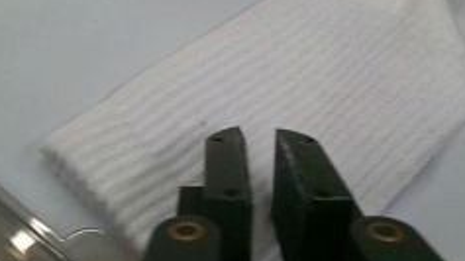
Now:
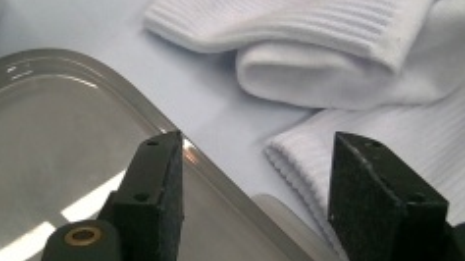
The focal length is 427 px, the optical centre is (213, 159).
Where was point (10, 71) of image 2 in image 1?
out of view
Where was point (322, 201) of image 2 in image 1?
hidden
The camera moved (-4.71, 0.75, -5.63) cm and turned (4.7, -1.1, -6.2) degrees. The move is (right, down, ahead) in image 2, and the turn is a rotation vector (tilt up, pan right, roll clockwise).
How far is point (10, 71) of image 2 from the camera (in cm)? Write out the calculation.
In image 1: out of view, so can't triangulate
Depth by eye ≈ 15.1 cm
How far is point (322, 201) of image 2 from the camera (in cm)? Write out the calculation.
In image 1: hidden, so can't triangulate
Depth by eye ≈ 15.2 cm
